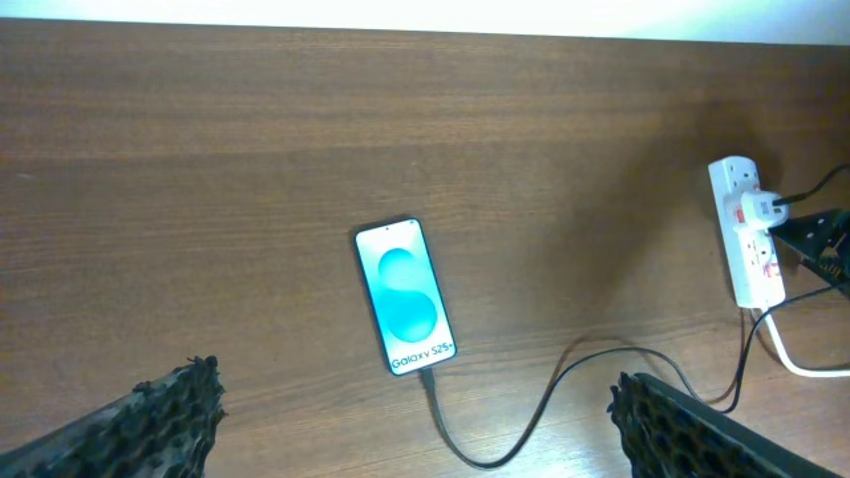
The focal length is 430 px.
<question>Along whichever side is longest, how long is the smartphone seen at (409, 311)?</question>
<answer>Roughly 16 centimeters.</answer>
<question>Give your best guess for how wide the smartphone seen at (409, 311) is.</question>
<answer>Roughly 8 centimeters.</answer>
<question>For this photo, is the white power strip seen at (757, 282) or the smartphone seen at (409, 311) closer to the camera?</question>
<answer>The smartphone.</answer>
